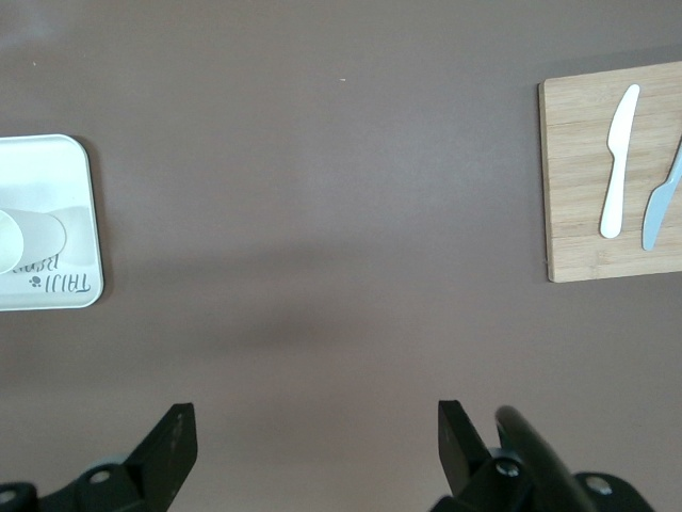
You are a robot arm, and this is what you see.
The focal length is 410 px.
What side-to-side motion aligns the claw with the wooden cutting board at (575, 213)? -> 29.0 cm right
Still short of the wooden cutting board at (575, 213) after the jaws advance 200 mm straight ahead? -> yes
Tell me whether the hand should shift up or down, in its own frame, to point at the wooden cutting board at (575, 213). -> up
